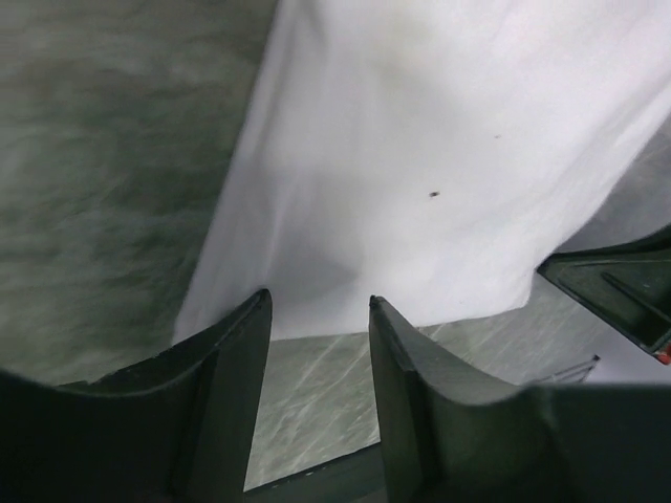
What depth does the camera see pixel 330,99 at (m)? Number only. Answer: 0.124
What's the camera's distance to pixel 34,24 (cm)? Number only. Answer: 7.9
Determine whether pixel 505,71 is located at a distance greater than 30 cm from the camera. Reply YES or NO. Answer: NO
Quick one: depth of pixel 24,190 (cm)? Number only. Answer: 9.3
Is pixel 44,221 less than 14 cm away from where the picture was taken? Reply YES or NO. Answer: YES
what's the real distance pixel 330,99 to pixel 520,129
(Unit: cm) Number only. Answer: 9.6
